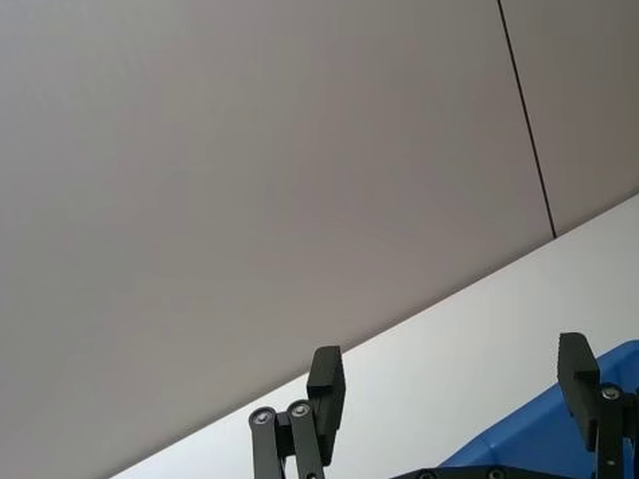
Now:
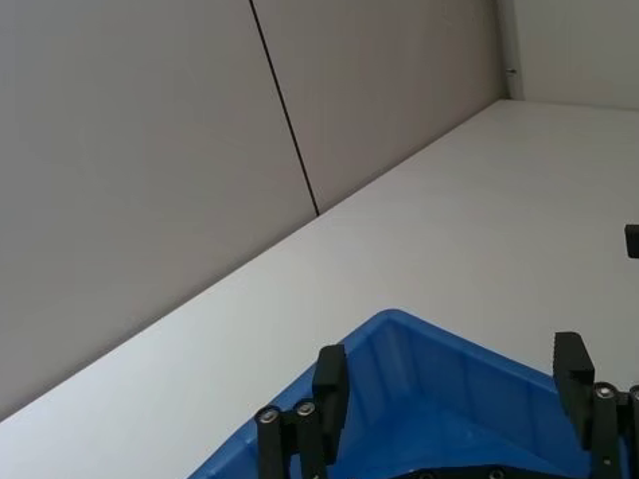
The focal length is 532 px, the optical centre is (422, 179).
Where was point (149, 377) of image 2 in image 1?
[398, 368]
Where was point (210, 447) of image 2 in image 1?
[450, 443]
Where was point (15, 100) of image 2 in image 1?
[316, 119]
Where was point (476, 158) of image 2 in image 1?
out of view
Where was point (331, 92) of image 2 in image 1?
[576, 113]
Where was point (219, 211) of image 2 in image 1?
[464, 225]
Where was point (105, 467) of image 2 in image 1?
[362, 439]
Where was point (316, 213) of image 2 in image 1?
[553, 235]
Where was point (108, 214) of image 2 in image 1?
[374, 219]
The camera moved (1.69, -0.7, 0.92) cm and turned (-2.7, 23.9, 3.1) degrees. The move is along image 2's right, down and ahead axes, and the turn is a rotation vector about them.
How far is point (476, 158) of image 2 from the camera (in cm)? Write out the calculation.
Match in image 1: out of view, so can't triangulate
Depth by eye: about 72.2 cm
